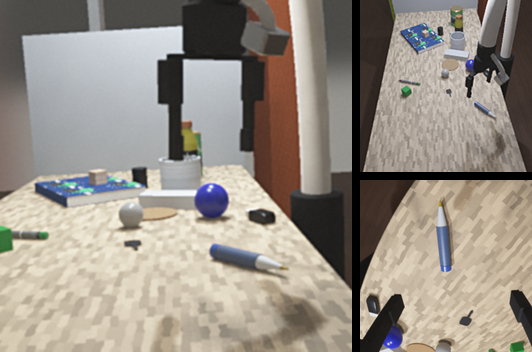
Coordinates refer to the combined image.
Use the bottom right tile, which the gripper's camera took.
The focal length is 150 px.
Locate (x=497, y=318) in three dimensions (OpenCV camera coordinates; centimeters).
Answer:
(11.2, 11.8, 30.5)

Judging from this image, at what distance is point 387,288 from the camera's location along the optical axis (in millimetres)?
291

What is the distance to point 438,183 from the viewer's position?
203mm

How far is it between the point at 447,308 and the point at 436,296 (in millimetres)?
37

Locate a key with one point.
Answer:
(466, 320)

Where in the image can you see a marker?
[443,241]

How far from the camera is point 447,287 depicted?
0.913 feet

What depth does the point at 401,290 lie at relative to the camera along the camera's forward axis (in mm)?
290

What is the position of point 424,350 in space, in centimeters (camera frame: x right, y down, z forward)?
(-6.6, 23.5, 36.9)

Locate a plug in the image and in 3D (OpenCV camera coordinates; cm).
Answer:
(373, 305), at (-16.0, 8.5, 29.2)

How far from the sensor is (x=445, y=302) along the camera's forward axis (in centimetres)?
29.3

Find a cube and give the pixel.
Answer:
(517,349)

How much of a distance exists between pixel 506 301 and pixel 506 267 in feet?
0.261

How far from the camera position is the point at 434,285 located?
0.278 meters

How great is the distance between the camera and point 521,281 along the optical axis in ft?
0.857

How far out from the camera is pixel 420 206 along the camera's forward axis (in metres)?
0.221

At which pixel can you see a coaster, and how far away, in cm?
(421, 351), 37.1 cm

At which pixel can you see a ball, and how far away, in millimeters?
(443, 349), 318 millimeters

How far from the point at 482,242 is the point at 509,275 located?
85mm
